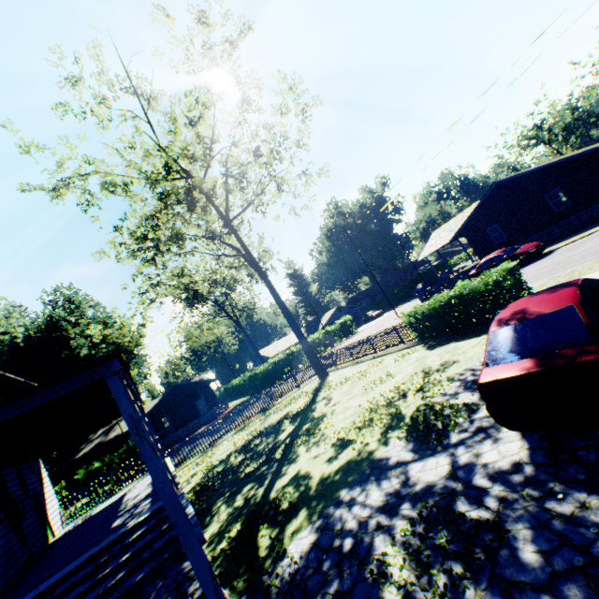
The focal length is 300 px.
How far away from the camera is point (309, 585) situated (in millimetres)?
4289

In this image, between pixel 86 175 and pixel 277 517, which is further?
pixel 86 175

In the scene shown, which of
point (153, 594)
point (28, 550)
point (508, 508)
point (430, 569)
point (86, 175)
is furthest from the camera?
point (86, 175)

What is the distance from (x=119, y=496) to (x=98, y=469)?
2036cm

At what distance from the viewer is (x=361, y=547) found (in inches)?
175

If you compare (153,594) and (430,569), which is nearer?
(430,569)

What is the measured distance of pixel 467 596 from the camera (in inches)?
120

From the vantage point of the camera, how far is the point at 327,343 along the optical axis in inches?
1778

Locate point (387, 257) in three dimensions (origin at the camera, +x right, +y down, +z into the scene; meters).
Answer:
(23.17, -11.03, 79.31)

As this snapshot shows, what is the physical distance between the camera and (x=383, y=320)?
41.6 m

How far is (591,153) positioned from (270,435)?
1208 inches

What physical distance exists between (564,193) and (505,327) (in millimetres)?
26077

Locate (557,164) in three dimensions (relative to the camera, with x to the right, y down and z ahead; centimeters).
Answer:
(1961, -1029, 2278)

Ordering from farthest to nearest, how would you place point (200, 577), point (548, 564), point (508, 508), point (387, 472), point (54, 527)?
point (54, 527), point (387, 472), point (200, 577), point (508, 508), point (548, 564)

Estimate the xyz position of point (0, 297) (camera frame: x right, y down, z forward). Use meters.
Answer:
(-47.46, -0.37, 47.53)

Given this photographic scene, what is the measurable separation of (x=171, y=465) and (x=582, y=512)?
15015 mm

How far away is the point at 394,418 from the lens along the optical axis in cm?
819

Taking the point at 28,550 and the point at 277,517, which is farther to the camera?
the point at 28,550

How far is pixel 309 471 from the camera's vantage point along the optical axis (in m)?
7.97

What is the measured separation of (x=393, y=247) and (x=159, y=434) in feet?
215

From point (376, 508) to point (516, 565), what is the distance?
234 cm

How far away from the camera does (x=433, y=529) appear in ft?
13.3

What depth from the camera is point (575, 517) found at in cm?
320
